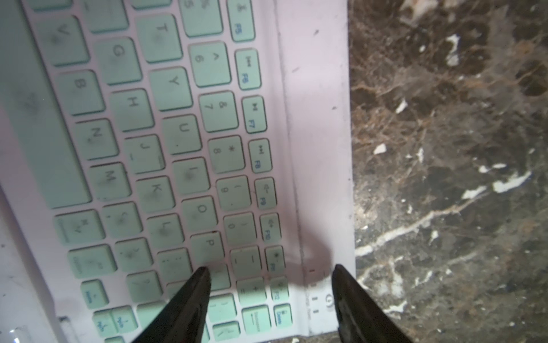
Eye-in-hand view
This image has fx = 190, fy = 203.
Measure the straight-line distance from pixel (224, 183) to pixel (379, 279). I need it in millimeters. My estimate is 102 mm.
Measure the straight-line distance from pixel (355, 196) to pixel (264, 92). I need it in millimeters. My estimate is 65 mm.
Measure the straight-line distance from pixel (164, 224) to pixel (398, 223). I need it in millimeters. My estimate is 118 mm.
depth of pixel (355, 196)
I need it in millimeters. 97 mm, roughly.
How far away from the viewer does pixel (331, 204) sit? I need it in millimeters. I'd estimate 94 mm.
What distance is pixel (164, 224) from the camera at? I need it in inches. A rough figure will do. Depth: 3 in.
